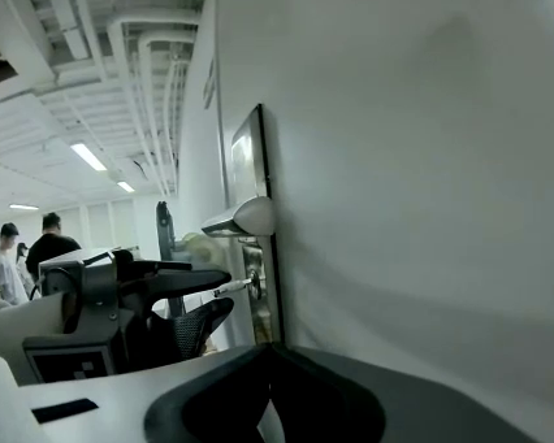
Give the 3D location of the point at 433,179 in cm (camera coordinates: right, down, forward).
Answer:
(7.0, -2.0, 7.5)

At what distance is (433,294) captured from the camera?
76 millimetres

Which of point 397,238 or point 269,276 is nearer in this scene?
point 397,238

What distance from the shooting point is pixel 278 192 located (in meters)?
0.189

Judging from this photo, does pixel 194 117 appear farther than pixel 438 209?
Yes

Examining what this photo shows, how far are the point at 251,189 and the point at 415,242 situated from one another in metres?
0.166

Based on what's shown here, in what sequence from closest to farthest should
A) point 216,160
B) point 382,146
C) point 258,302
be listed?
point 382,146
point 258,302
point 216,160

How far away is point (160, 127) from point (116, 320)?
2.632m

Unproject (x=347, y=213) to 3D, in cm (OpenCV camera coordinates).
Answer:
(4.5, -0.5, 12.1)

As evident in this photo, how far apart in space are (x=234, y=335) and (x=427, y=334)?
69.9cm

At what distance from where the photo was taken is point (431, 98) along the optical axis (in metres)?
0.070

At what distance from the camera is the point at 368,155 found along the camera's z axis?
10.4 centimetres

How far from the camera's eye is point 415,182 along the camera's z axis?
8.3cm

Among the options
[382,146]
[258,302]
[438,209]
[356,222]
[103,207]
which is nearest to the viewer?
[438,209]

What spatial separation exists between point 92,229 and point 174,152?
3.351 meters

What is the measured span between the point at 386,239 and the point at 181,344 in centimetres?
18.1

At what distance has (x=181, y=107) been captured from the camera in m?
1.720

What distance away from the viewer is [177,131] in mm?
2278

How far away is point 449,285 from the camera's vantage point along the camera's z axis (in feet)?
0.229

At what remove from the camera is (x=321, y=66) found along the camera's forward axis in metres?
0.122

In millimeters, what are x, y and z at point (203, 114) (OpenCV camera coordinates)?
(-272, -408, 681)

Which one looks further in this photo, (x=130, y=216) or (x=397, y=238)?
(x=130, y=216)

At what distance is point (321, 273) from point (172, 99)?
2.137 meters
